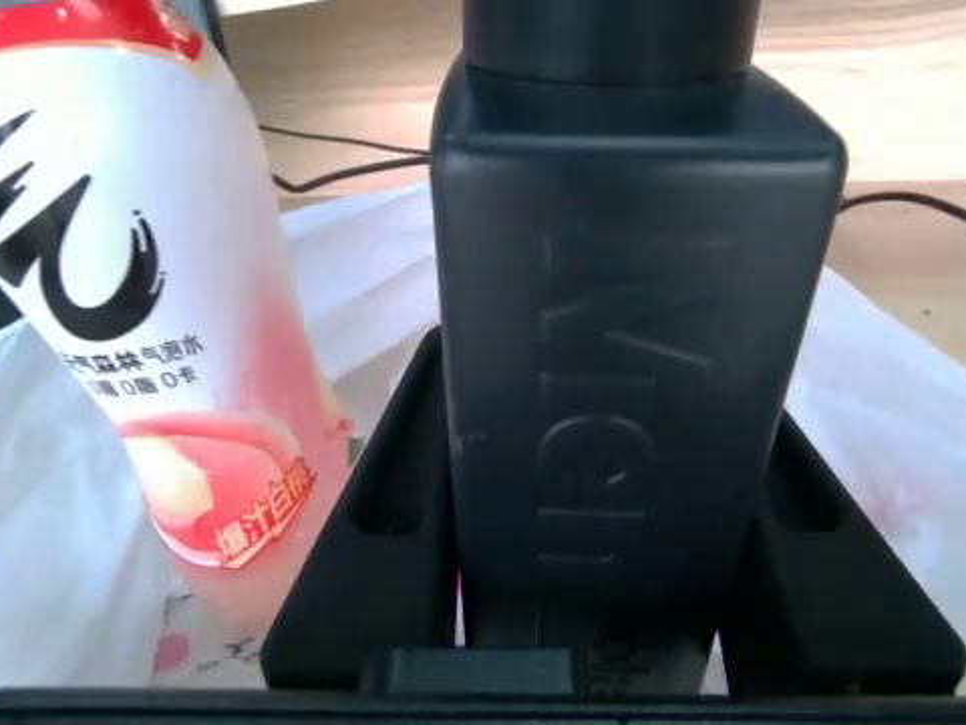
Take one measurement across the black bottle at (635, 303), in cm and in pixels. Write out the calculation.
Actual size ≈ 3.4 cm
Endpoints: (441, 303), (810, 303)
Size in the image = 810 - 441 = 369 px
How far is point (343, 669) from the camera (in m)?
0.063
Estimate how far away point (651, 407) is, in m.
0.067
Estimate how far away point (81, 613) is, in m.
0.212
